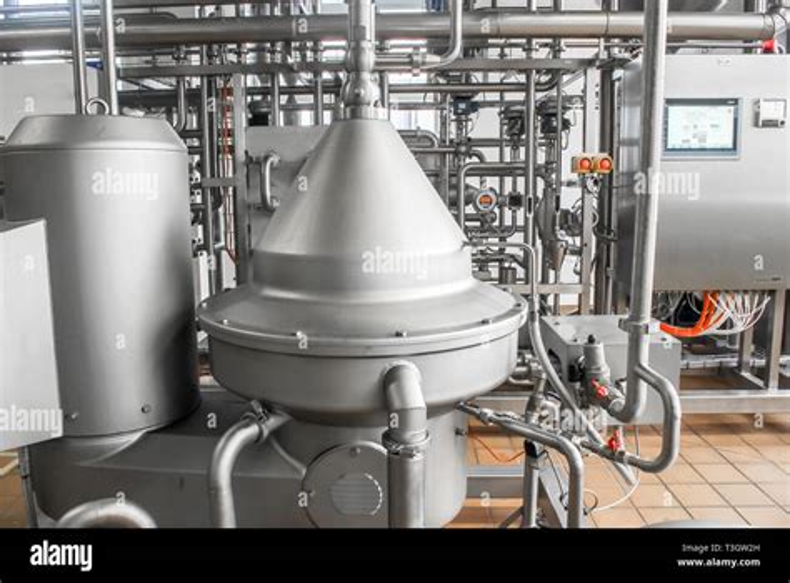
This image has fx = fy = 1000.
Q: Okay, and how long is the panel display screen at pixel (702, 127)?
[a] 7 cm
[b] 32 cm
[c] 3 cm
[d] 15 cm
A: b
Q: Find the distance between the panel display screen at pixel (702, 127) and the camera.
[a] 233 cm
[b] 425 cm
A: b
